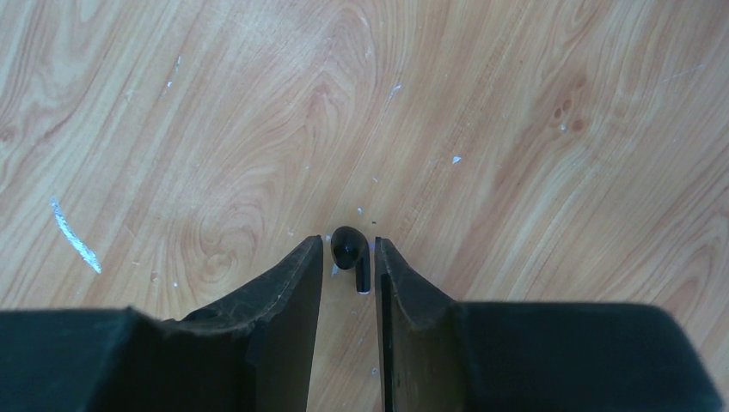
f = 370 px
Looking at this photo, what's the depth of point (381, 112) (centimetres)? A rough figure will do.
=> Depth: 16 cm.
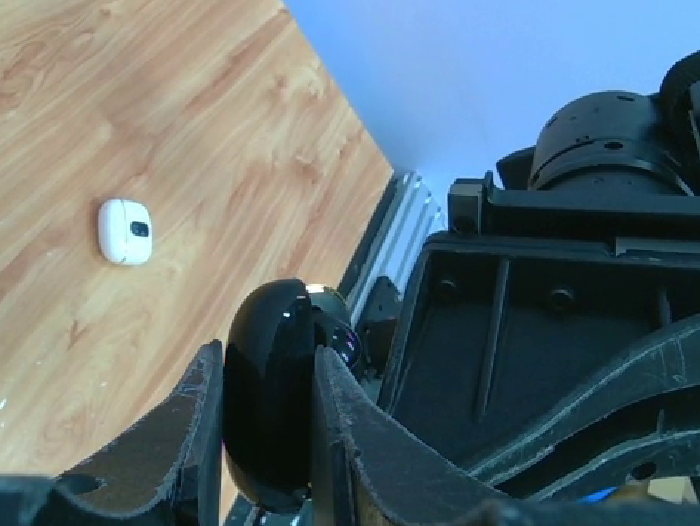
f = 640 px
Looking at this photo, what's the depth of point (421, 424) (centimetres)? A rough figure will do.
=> Depth: 15 cm.
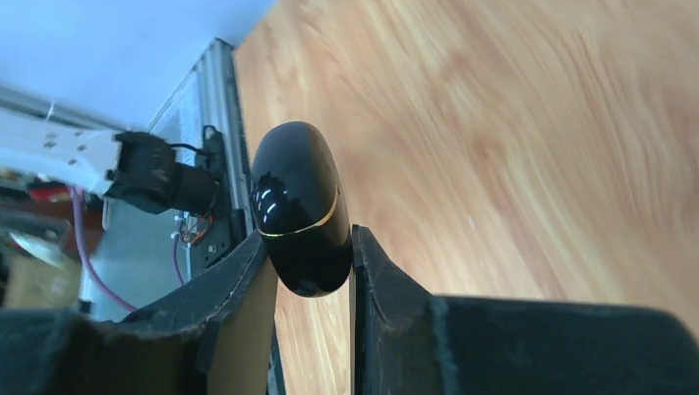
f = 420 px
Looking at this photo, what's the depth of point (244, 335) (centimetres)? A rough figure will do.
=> Depth: 9 cm.
